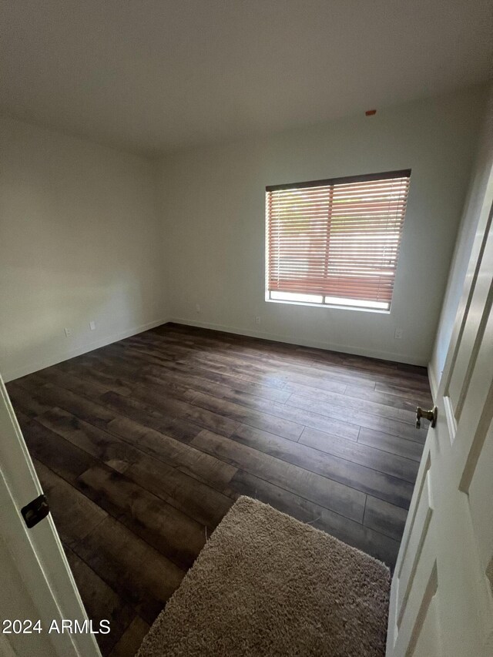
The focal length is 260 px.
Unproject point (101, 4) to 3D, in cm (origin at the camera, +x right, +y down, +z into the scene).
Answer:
(-80, -178, 141)

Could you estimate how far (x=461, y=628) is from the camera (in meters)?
0.36

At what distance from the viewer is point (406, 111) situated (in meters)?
2.46

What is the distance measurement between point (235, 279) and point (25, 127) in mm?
2821

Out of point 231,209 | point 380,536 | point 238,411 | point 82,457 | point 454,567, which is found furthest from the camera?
point 231,209

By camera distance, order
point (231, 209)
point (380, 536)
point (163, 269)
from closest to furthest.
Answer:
point (380, 536), point (231, 209), point (163, 269)

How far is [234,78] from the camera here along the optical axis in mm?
2072

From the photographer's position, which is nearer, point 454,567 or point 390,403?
point 454,567

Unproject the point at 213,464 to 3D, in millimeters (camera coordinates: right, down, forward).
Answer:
(-224, 933, 1753)

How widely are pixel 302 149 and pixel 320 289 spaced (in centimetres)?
165

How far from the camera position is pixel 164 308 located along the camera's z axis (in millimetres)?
4801

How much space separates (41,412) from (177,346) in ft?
5.73

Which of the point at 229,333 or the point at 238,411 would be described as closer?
the point at 238,411

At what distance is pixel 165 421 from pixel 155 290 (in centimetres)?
294

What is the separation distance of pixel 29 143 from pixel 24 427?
2903 mm

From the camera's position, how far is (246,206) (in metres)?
3.52

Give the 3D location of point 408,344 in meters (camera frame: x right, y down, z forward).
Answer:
(1.91, 0.19, 3.02)

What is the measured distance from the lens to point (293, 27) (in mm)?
1575

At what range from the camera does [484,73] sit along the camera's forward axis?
6.57ft

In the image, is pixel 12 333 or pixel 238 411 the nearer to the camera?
pixel 238 411

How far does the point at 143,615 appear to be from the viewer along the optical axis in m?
1.06

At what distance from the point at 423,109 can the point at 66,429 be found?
427 cm

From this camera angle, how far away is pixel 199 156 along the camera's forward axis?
3.67m
